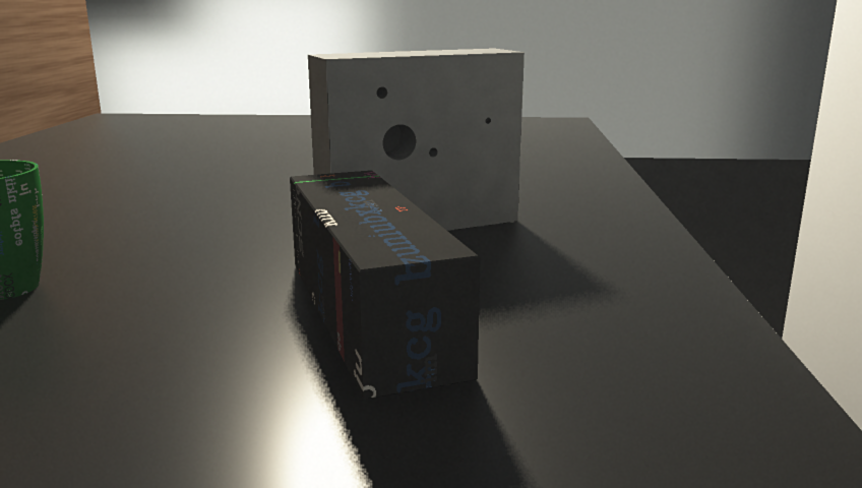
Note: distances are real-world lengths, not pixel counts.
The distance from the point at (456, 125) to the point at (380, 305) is 10 inches.
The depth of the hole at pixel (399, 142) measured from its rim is 1 inch.
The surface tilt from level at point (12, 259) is 79 deg.
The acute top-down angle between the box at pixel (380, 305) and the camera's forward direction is 19 deg.
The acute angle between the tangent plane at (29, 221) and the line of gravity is 6 deg.
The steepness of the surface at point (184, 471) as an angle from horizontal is 0 deg.
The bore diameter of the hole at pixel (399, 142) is 1 inch.
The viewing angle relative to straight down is 72 deg.
